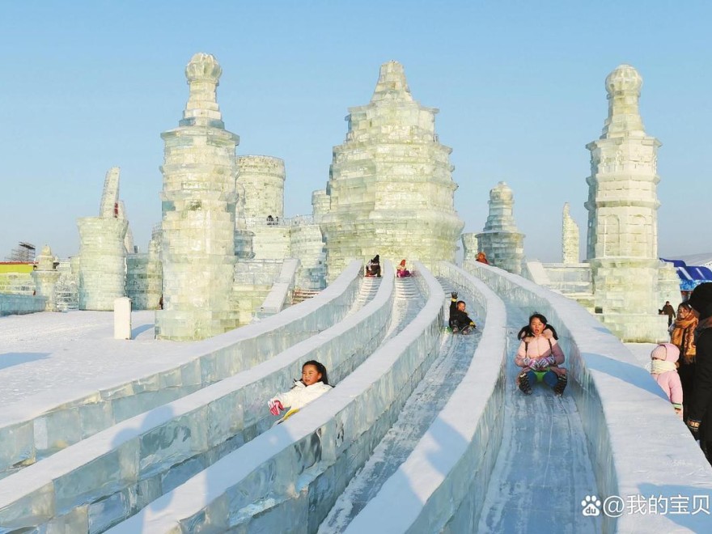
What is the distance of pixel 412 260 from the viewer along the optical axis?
1983cm

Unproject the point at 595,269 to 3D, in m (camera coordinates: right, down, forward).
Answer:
(5.54, 0.05, 16.67)

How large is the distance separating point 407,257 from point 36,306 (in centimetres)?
1791

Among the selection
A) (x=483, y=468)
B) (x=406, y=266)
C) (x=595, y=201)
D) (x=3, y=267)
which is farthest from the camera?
(x=3, y=267)

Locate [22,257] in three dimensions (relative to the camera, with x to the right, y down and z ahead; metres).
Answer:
(-29.66, -0.83, 64.19)

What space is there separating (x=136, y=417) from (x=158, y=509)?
5.73 ft

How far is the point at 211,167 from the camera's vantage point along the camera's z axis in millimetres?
16641

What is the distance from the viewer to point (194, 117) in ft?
55.7

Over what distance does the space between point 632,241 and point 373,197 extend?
706cm

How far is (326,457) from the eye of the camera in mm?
4832

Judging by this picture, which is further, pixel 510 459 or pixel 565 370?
pixel 565 370

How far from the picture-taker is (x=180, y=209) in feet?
54.6

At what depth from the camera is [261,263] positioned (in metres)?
17.4

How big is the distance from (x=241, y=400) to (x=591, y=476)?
279 cm

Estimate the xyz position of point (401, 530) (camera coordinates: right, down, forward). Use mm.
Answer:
(199, 1149, 3150)

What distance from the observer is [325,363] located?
26.3ft

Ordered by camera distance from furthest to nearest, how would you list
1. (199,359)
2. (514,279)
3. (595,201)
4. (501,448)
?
(595,201) > (514,279) > (199,359) > (501,448)

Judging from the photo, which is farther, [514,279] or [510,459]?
[514,279]

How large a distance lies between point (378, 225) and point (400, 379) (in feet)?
42.5

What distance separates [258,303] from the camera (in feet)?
55.2

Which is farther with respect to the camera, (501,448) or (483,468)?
(501,448)

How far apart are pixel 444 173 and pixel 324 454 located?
56.0 ft

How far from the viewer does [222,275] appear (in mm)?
16750
